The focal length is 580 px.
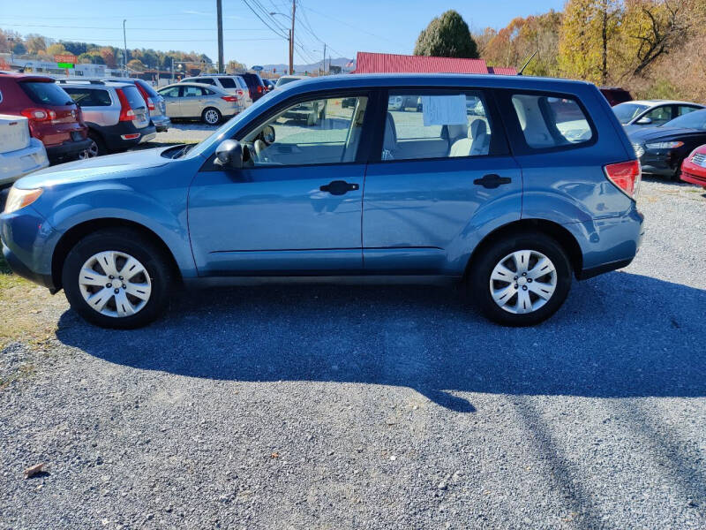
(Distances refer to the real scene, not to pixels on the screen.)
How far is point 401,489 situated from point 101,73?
67.9 metres

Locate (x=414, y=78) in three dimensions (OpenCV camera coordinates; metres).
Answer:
(0.46, -1.39, 4.30)

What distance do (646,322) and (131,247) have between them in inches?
156

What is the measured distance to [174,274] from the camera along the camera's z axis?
4.30 metres

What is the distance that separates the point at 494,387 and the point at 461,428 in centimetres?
54

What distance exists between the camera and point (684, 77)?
21609 millimetres

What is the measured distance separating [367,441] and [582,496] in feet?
3.47

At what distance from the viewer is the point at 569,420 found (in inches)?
126

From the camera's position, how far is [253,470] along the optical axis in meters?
2.78

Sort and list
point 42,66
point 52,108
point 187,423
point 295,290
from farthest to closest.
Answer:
point 42,66
point 52,108
point 295,290
point 187,423

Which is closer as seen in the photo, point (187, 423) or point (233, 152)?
point (187, 423)

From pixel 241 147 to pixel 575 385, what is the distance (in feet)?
8.87

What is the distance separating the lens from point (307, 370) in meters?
3.75

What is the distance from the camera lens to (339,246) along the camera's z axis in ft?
13.7

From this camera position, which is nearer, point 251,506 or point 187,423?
point 251,506

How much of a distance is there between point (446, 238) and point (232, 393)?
1850 mm

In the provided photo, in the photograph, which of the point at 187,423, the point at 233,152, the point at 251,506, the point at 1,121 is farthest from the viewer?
the point at 1,121

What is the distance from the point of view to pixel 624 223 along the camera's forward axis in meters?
4.27

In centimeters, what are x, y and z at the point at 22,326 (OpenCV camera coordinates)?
(-249, 46, 433)

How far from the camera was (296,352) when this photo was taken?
3.98 meters

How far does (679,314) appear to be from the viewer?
468 centimetres

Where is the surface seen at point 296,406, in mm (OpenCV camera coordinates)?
(-329, 820, 3328)

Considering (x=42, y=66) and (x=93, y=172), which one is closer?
(x=93, y=172)
